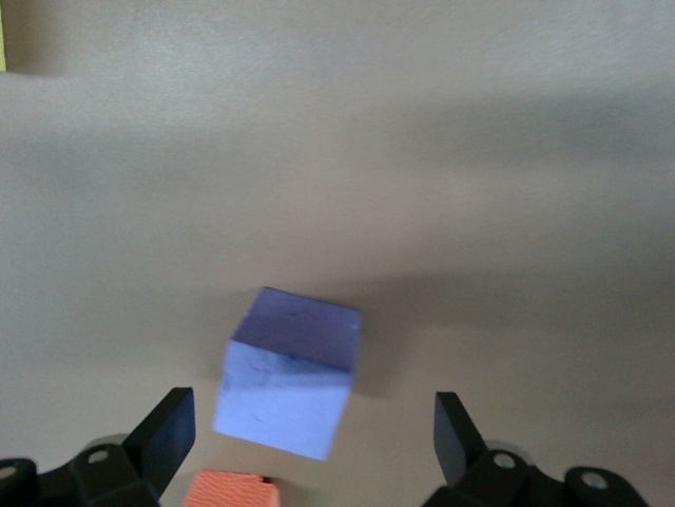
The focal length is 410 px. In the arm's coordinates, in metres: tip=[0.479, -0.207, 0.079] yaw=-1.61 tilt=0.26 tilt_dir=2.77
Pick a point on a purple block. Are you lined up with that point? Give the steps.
Purple block: pixel (285, 322)
Going straight down, the gripper lands at: (324, 370)
Gap right in the image ≈ -0.023 m
Gap up in the image ≈ 0.011 m
Image right, in the arm's axes = (cos(yaw), sin(yaw)) = (cos(-1.61), sin(-1.61)) = (-0.039, -0.999)
Image up, in the arm's axes = (-sin(yaw), cos(yaw)) = (0.999, -0.039)
Move = gap right × image right + gap up × image up = -0.023 × (-0.039, -0.999) + 0.011 × (0.999, -0.039) = (0.012, 0.023) m
New position = tip + move = (0.479, -0.207) + (0.012, 0.023) = (0.491, -0.184) m
Length of the move = √(0.012² + 0.023²) = 0.026 m
Lined up (within 0.02 m)? 0.026 ≥ 0.02, so no
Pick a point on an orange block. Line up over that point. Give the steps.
Orange block: pixel (214, 488)
Going straight down, the gripper lands at: (324, 370)
Gap right in the image ≈ -0.091 m
Gap up in the image ≈ -0.138 m
Image right, in the arm's axes = (cos(yaw), sin(yaw)) = (cos(-1.61), sin(-1.61)) = (-0.039, -0.999)
Image up, in the arm's axes = (-sin(yaw), cos(yaw)) = (0.999, -0.039)
Move = gap right × image right + gap up × image up = -0.091 × (-0.039, -0.999) + (-0.138) × (0.999, -0.039) = (-0.134, 0.096) m
New position = tip + move = (0.479, -0.207) + (-0.134, 0.096) = (0.345, -0.111) m
Length of the move = √((-0.134)² + 0.096²) = 0.165 m
Lined up before the move (within 0.02 m)? 0.165 ≥ 0.02, so no
